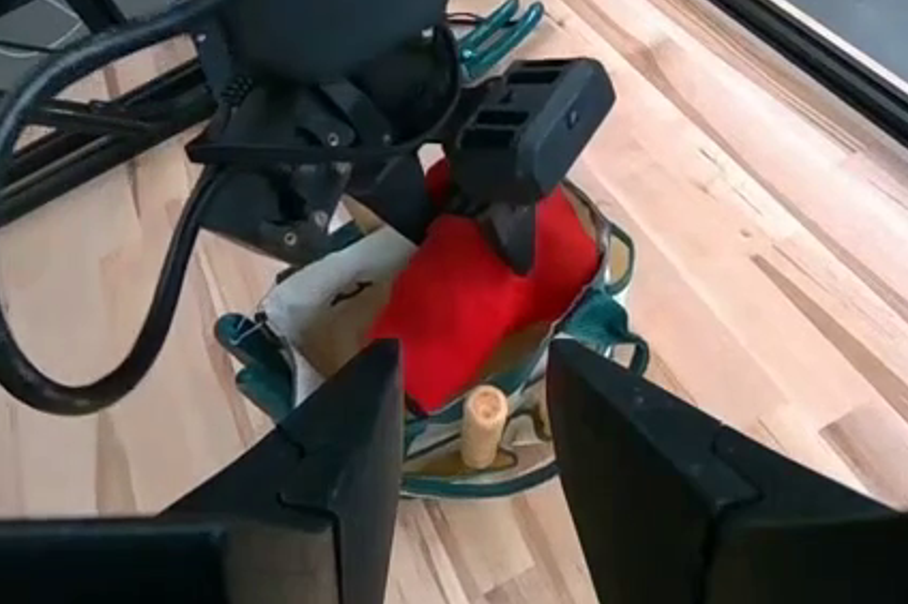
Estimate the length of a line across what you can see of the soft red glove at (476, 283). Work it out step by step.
Actual size ≈ 6.3 cm
Opposite edges: (431, 225), (512, 330)
Apparent size = √((512 − 431)² + (330 − 225)²) = 133 px
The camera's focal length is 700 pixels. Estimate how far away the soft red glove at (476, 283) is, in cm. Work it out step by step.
Distance = focal length × actual size ÷ apparent size = 700 × 6.3 ÷ 133 = 33.2 cm
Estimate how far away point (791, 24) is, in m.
0.550
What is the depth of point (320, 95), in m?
0.232
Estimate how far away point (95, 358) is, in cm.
56.1
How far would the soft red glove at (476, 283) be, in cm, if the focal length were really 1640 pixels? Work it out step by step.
Distance = focal length × actual size ÷ apparent size = 1640 × 6.3 ÷ 133 = 77.7 cm
